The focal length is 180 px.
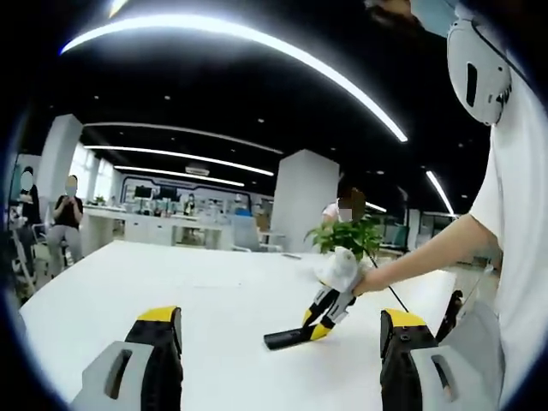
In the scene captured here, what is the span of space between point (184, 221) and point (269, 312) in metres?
2.071

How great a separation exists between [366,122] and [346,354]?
8.044 ft

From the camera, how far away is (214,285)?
566 mm

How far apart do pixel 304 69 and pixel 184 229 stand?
151.29 inches

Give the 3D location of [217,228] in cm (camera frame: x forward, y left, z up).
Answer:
(228.1, 85.0, -11.1)

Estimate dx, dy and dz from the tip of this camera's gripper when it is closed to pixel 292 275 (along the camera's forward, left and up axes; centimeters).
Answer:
(69.3, -4.9, -20.8)

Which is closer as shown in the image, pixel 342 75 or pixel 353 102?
pixel 342 75

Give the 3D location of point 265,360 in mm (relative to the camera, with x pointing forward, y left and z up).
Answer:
(258, 32, -259)

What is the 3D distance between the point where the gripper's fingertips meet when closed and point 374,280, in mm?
259

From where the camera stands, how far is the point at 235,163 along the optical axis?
377.7cm

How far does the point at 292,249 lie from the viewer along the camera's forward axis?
109.12 inches

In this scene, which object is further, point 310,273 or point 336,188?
point 336,188

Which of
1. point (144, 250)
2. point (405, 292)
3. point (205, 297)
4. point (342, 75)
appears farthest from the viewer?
point (342, 75)

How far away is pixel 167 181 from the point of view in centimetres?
379.4

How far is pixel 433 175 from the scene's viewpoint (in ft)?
8.430

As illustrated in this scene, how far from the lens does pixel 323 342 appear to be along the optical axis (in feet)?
1.088

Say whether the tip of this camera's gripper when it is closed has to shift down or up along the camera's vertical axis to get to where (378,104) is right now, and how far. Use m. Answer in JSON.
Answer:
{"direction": "up", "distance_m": 1.317}

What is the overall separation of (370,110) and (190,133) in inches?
104.71

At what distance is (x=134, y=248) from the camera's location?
0.719m

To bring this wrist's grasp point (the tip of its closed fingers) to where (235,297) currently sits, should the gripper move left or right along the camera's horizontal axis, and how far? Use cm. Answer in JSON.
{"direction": "left", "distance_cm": 14.1}

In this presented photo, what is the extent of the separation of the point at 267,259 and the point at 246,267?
0.256 metres

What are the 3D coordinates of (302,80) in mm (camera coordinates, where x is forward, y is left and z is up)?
(1420, -202, 1394)

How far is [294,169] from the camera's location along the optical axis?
3.007 metres

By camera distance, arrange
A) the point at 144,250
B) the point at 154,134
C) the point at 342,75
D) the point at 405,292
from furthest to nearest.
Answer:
1. the point at 154,134
2. the point at 342,75
3. the point at 144,250
4. the point at 405,292

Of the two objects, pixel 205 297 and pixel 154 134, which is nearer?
pixel 205 297

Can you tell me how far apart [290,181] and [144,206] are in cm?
323.5

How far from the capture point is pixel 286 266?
95.5 cm
